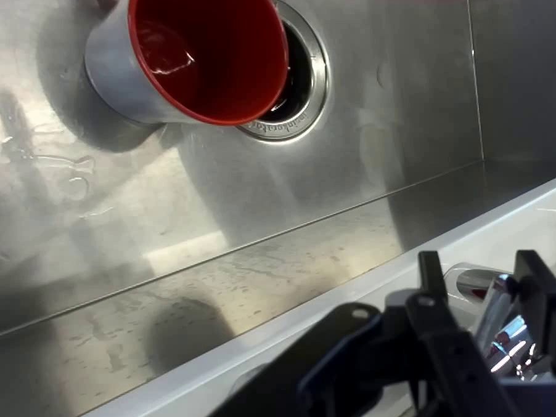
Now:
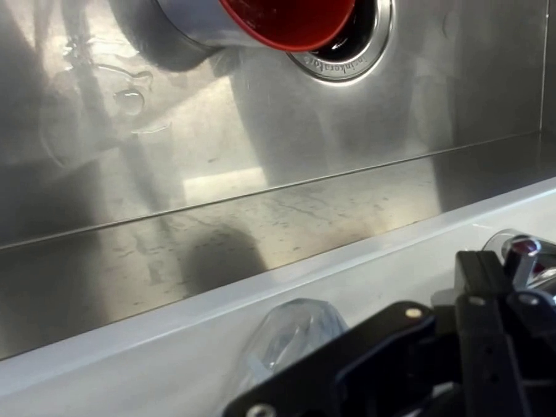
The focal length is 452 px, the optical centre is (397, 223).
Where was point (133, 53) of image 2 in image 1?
[73, 140]
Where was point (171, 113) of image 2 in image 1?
[117, 193]
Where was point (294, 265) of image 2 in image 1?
[257, 330]
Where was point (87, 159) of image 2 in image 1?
[33, 250]
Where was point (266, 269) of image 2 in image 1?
[229, 338]
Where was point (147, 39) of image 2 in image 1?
[86, 125]
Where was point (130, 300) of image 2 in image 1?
[92, 391]
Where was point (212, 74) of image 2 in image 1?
[157, 150]
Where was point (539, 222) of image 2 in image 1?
[489, 251]
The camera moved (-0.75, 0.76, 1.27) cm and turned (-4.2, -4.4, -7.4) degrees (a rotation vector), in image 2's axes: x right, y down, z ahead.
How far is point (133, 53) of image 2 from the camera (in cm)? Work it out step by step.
Same point in image 1: (73, 140)
Lens distortion: small
Corrected for the turn = (73, 140) rotated by (4.2, 4.4, 7.4) degrees = (132, 72)
Shift in y = 72 - 53 = 19 px
Pixels from centre = 72 - 223 = -151 px
Depth = (focal length * move down - pixels from centre * move ahead) / shift = (452 * 0.76 - (-151) * 1.27) / 19 = (343.52 - (-191.77)) / 19 = 535.29 / 19 = 28.2 cm
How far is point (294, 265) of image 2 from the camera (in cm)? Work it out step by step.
Same point in image 1: (257, 330)
Lens distortion: small
Corrected for the turn = (257, 330) rotated by (4.2, 4.4, 7.4) degrees = (286, 278)
Shift in y = 278 - 265 = 13 px
Pixels from centre = 278 - 223 = 55 px
Depth = (focal length * move down - pixels from centre * move ahead) / shift = (452 * 0.76 - 55 * 1.27) / 13 = (343.52 - 69.85) / 13 = 273.67 / 13 = 21.1 cm
